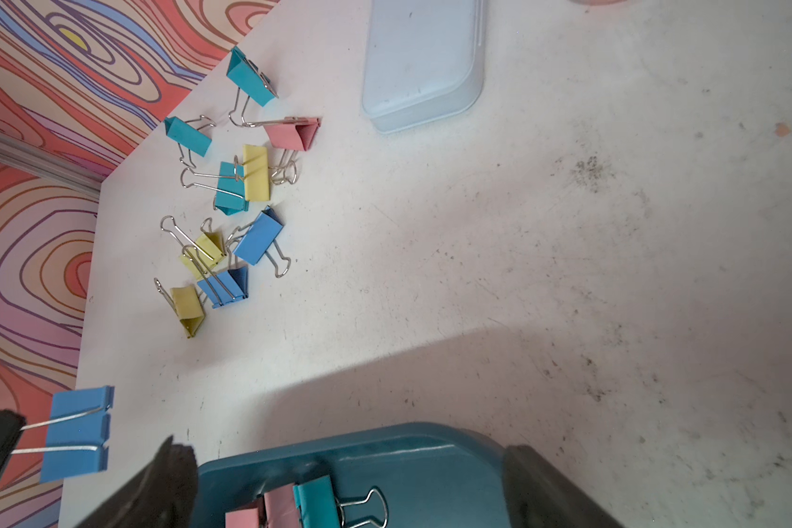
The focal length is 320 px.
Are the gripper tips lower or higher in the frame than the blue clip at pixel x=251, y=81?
lower
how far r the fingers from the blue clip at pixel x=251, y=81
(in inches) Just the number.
15.2
